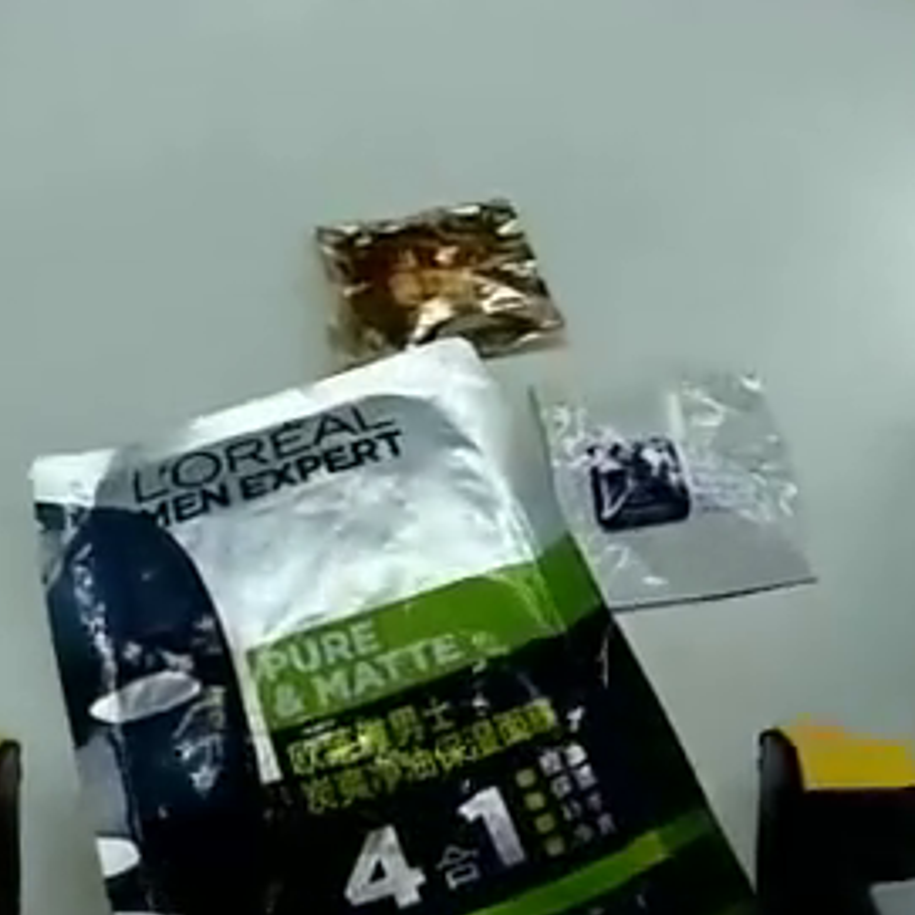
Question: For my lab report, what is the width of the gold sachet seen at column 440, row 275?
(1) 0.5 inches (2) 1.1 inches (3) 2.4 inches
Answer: 3

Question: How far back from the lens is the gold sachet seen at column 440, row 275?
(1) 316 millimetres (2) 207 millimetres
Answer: 2

